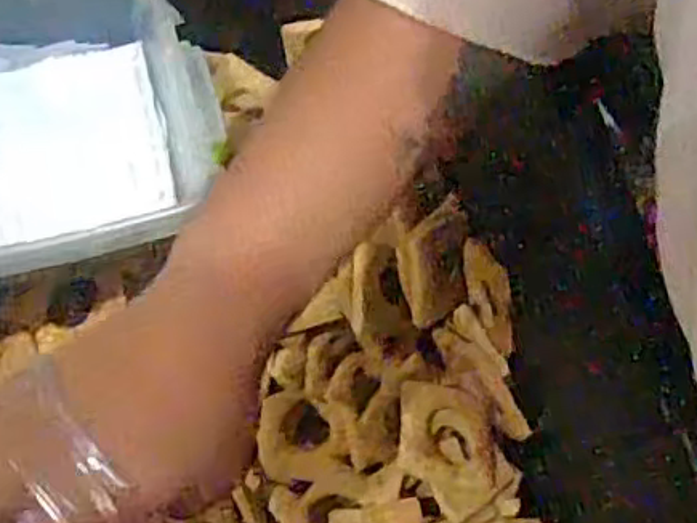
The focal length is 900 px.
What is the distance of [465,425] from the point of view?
1.777ft

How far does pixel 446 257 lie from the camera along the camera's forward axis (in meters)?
0.544

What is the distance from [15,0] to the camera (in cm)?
45.3

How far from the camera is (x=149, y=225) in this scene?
0.436 meters

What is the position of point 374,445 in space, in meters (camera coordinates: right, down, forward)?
(0.015, 0.110, 0.547)

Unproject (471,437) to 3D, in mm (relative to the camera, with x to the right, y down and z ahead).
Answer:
(73, 103, 540)

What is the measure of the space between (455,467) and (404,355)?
0.072 meters

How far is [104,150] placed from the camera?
0.493 meters

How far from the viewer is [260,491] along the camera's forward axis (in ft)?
1.808

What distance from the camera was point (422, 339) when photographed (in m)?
0.550

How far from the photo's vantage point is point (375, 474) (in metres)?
0.543

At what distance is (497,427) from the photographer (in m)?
0.538

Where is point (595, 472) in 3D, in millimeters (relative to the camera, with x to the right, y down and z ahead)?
(138, 118, 513)
